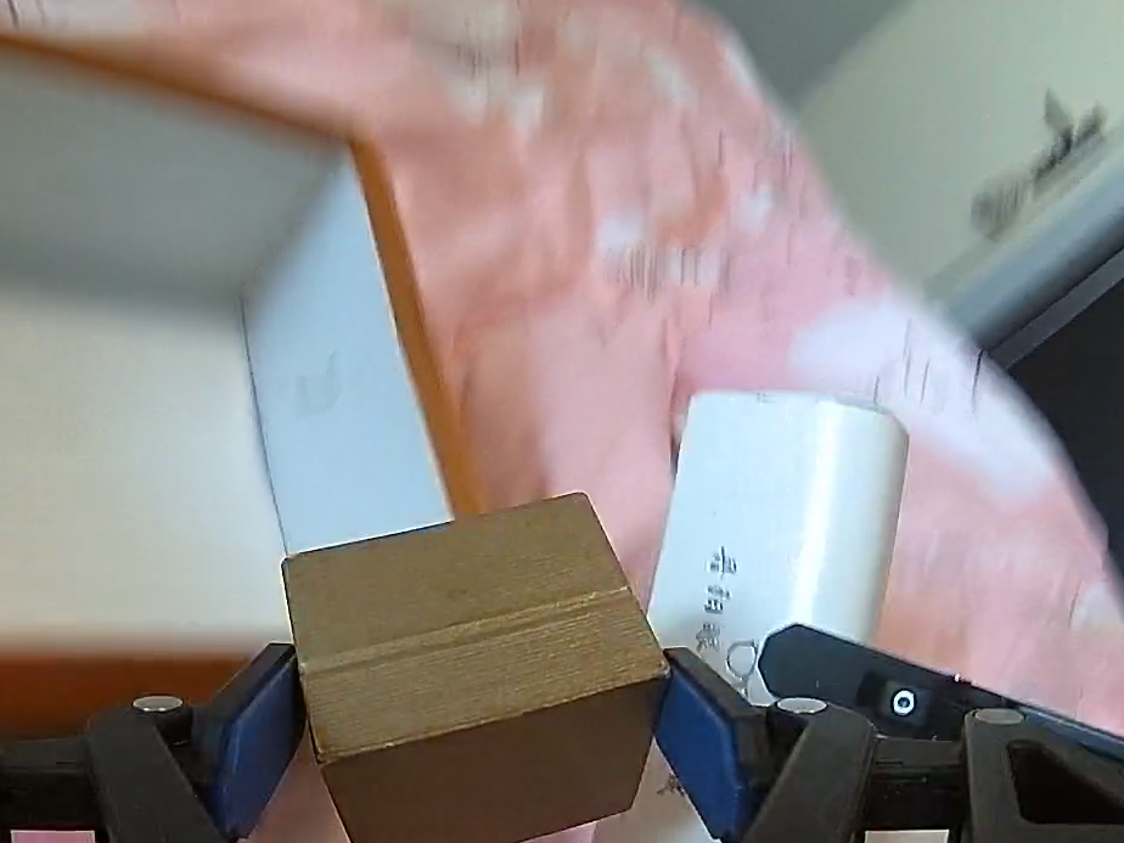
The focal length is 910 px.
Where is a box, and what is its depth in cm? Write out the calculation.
Location: (481, 666)
Edges: (309, 722), (656, 647)
Span in the image = √((656 − 309)² + (722 − 647)²) = 355 px
True span ≈ 5.3 cm
Depth = focal length × true span ÷ span in the image = 910 × 5.3 ÷ 355 = 13.6 cm
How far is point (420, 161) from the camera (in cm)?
52.6
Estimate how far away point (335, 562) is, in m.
0.146
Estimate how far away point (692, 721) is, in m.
0.120
